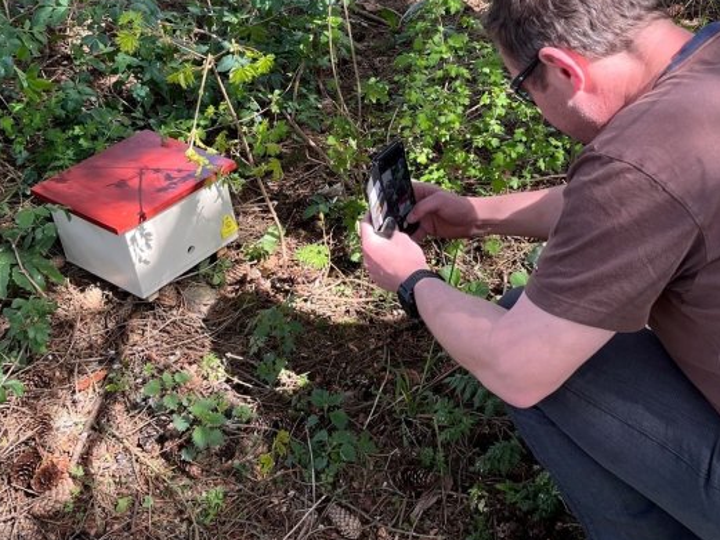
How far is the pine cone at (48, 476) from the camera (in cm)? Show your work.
Endpoints: (33, 473), (69, 473)
Actual size: about 9.6 cm
Size in the image = 69 - 33 = 36 px
Focal length: about 920 px
Depth = focal length * actual size / size in the image = 920 * 9.6 / 36 = 245.3 cm
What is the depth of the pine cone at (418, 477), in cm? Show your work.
Endpoints: (399, 479), (437, 479)
Actual size: about 9.9 cm
Size in the image = 437 - 399 = 38 px
Depth = focal length * actual size / size in the image = 920 * 9.9 / 38 = 239.7 cm
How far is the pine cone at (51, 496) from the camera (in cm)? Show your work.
Endpoints: (33, 515), (74, 480)
Actual size: about 14.0 cm
Size in the image = sqrt((74 - 33)^2 + (515 - 480)^2) = 54 px
Depth = focal length * actual size / size in the image = 920 * 14.0 / 54 = 238.5 cm
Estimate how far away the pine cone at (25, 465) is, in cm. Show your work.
Endpoints: (34, 446), (19, 485)
Actual size: about 11.2 cm
Size in the image = sqrt((34 - 19)^2 + (485 - 446)^2) = 42 px
Depth = focal length * actual size / size in the image = 920 * 11.2 / 42 = 245.3 cm
